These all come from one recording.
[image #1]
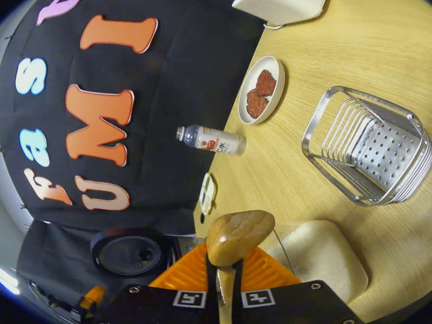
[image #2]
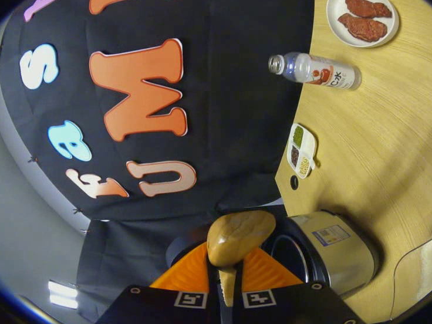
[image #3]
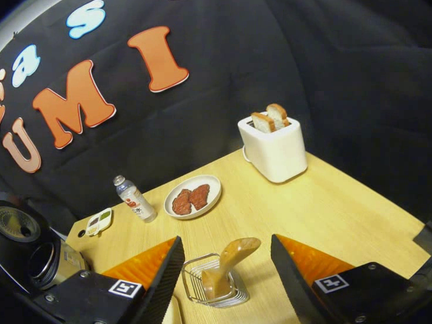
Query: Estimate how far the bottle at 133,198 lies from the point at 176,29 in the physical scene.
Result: ~0.707 metres
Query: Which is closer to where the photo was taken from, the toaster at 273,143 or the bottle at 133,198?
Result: The toaster
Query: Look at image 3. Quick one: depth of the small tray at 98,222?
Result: ~0.675 metres
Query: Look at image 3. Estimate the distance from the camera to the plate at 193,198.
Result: ~0.584 metres
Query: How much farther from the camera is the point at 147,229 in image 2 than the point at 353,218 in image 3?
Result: 0.798 metres
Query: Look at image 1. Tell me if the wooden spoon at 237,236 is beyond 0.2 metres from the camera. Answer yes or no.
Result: No
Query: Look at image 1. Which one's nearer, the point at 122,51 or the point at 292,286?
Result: The point at 292,286
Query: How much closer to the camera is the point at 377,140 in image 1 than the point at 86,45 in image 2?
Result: 0.219 metres
